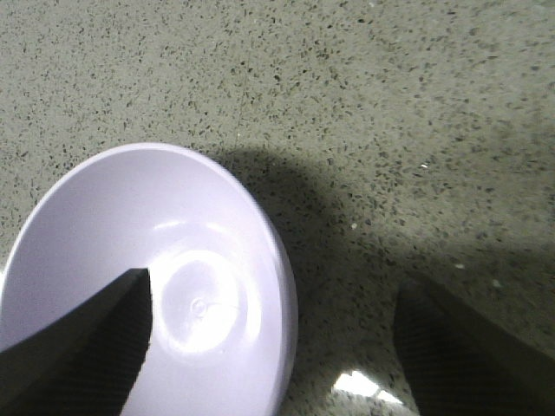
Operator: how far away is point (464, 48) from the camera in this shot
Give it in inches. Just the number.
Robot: 7.4
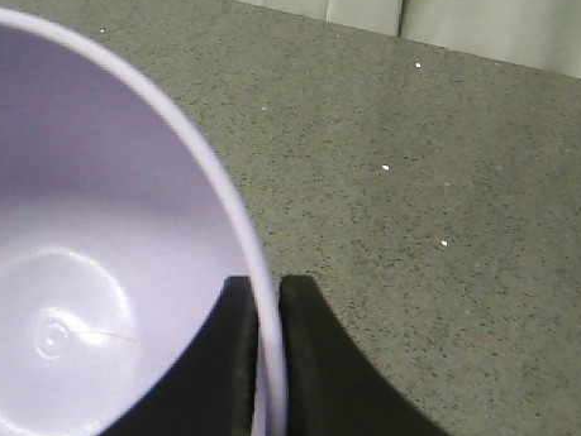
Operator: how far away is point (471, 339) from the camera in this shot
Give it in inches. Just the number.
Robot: 18.7
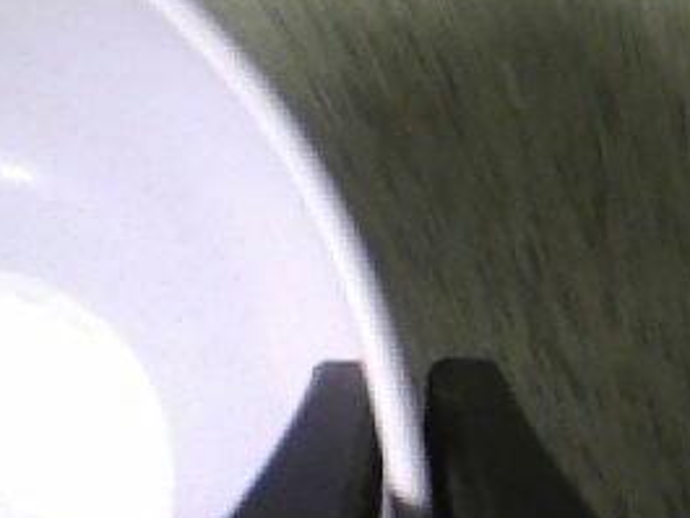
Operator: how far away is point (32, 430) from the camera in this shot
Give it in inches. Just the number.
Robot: 6.4
